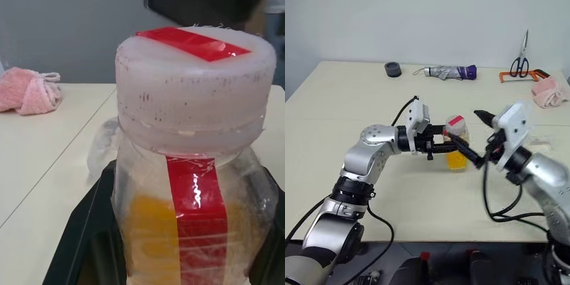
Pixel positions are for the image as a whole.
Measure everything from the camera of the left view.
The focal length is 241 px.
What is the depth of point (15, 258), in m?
0.226
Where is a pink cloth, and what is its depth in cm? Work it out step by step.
Position in the image: (26, 91)
Opposite edges: (26, 115), (30, 70)
Apparent size = √((30 - 26)² + (115 - 70)²) = 45 px
Actual size ≈ 9.5 cm
Depth = focal length · actual size / apparent size = 241 · 9.5 / 45 = 50.9 cm
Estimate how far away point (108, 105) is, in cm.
52.0
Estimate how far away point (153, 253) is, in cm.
6.1
